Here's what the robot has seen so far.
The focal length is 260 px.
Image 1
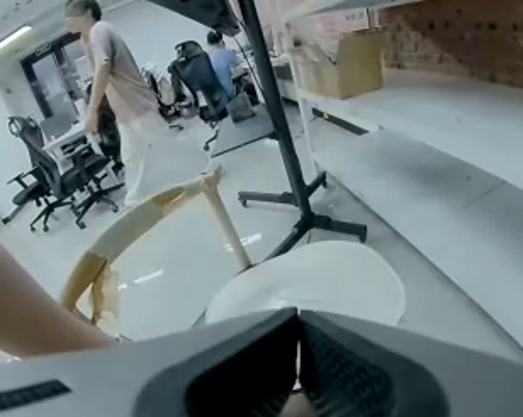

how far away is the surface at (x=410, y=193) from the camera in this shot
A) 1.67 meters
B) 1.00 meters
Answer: B
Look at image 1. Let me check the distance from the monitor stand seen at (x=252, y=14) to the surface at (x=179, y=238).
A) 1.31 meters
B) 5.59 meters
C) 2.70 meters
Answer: A
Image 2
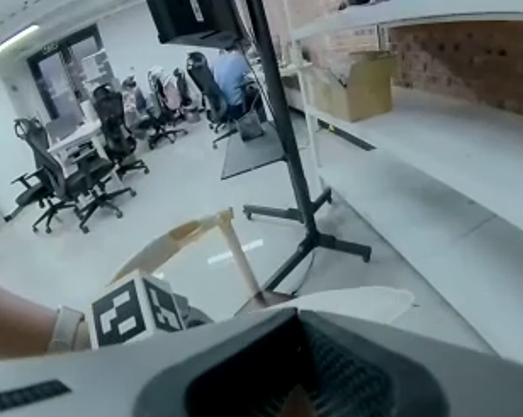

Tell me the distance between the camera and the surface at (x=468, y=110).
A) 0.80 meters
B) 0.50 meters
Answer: A
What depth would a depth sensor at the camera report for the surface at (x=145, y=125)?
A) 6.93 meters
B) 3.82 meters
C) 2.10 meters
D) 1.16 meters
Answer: B
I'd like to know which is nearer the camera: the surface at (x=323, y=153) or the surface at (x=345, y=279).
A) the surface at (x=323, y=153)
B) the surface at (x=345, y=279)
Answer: B
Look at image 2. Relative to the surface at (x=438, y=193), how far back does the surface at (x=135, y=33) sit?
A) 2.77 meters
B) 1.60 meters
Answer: A
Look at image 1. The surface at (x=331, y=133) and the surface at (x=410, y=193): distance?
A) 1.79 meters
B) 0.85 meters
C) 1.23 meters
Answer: C
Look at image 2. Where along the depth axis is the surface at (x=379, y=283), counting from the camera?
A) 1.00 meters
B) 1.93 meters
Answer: A
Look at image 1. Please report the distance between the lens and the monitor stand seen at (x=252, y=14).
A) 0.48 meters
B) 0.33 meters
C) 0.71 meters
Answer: C
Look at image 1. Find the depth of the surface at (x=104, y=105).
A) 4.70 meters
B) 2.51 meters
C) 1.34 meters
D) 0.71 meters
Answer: B
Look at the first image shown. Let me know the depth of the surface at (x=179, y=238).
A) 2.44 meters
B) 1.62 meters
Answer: B
